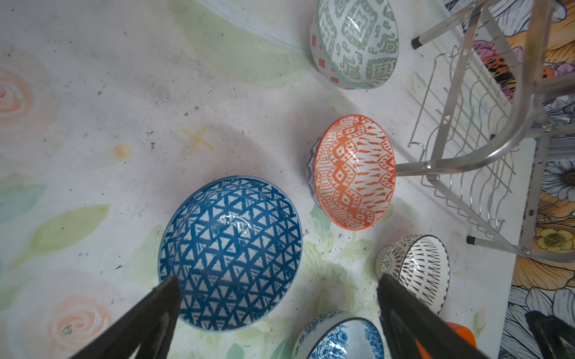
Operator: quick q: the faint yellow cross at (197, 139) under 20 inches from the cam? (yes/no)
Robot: yes
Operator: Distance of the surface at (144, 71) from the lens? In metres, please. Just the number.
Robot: 0.185
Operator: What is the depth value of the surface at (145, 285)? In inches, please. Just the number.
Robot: 7.3
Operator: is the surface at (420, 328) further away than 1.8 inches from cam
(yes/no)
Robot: yes
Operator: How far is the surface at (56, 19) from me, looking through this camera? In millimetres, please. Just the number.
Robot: 160
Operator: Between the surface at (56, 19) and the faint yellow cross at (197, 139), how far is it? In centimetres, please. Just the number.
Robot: 13.4
